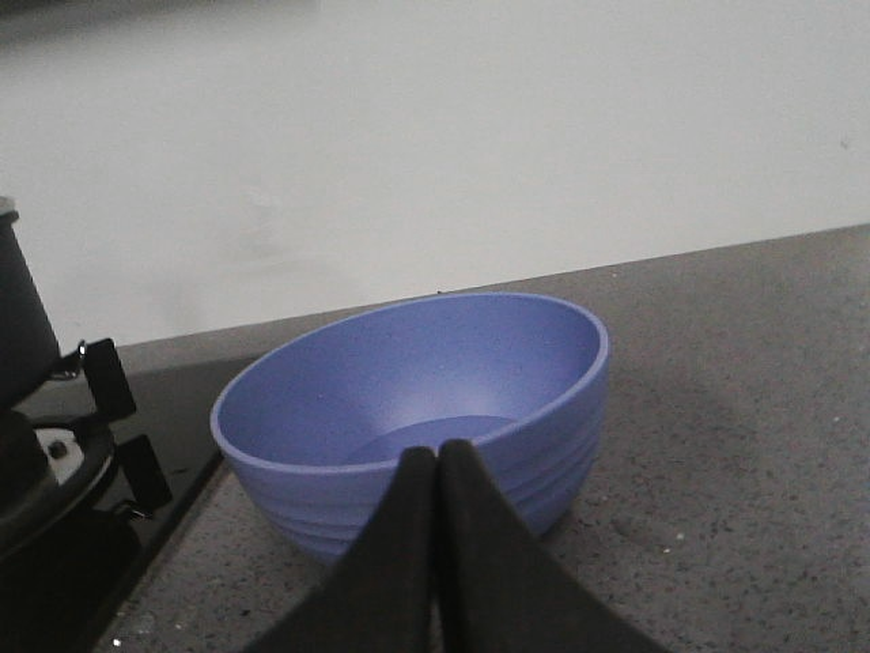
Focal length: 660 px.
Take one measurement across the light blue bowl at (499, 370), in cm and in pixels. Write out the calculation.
Real span ≈ 12.3 cm
Edge pixels: (224, 450), (604, 398)
Apparent span = √((604 − 224)² + (450 − 398)²) = 384 px
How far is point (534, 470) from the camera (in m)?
0.204
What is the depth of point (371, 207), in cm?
57.7
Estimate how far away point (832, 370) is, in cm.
33.3
